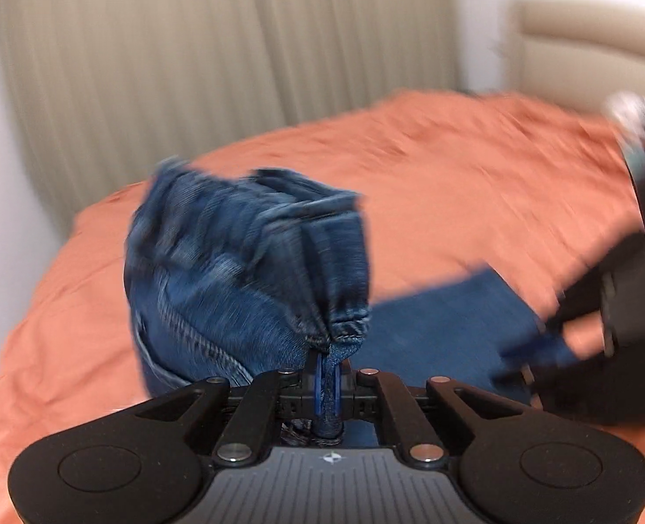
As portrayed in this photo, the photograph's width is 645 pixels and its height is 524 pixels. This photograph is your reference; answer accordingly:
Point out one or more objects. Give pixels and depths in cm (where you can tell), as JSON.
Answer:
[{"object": "pants", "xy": [243, 267], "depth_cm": 13.1}, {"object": "padded headboard", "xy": [593, 43]}]

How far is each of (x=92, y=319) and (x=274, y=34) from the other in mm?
1530

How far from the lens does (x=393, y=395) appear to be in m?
0.085

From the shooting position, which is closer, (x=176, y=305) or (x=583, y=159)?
(x=176, y=305)

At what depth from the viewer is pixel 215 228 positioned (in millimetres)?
134

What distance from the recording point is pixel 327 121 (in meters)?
1.020

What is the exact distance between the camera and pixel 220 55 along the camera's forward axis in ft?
4.203

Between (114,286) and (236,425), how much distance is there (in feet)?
1.686

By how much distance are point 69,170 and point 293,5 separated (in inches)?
55.52

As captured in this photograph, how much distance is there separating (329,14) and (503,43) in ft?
3.341

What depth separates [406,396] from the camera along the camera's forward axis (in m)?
0.084

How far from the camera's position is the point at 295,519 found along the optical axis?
4.1 cm

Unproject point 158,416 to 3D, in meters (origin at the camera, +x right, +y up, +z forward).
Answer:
(-0.045, -0.040, 0.072)

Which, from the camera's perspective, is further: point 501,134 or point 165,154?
point 165,154

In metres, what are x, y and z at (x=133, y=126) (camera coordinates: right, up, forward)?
(-0.927, 0.670, 1.296)

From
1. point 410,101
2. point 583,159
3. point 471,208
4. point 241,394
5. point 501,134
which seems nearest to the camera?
point 241,394

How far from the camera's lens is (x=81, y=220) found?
2.670 feet

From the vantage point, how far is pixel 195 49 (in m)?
1.217
